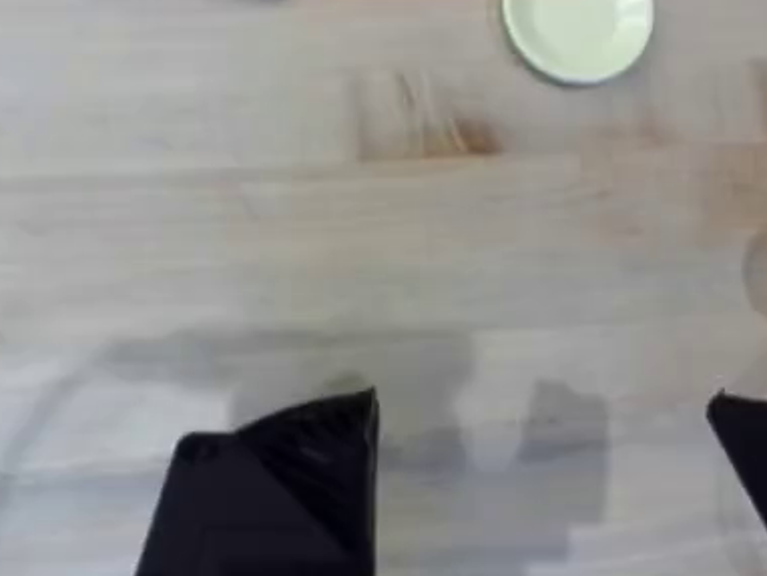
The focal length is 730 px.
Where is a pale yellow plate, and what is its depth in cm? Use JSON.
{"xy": [577, 29], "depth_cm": 37.6}
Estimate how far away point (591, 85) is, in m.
0.380
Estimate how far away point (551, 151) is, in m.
0.376
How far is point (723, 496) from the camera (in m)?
0.384
